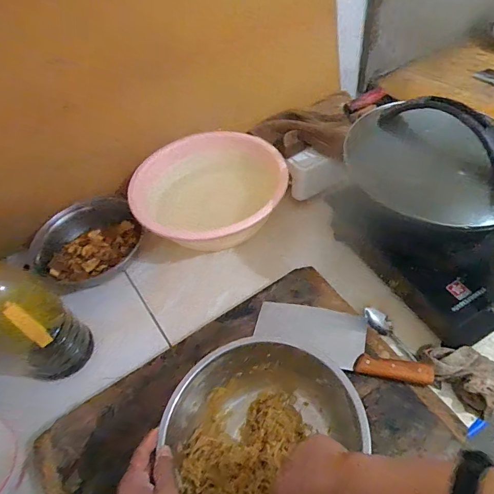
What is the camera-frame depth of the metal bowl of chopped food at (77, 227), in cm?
83.2
